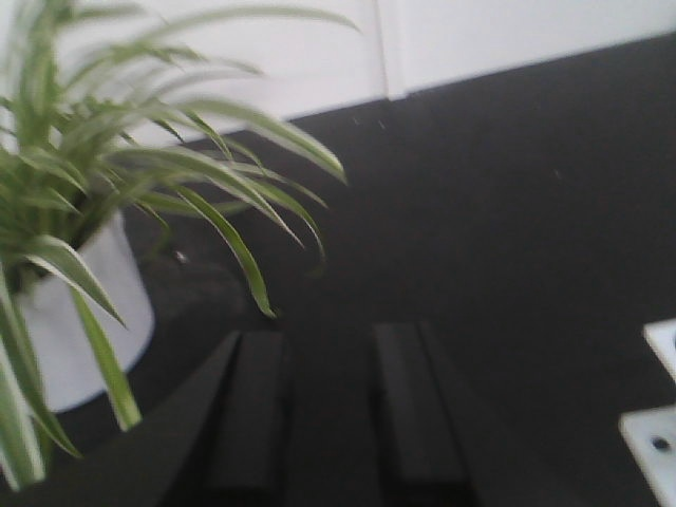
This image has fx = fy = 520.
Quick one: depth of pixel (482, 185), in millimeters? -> Looks like 549 mm.
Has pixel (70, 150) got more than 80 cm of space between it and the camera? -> nope
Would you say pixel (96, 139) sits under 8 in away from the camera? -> nope
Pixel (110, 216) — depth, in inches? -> Depth: 14.7 in.
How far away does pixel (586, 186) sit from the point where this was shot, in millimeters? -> 516 mm.
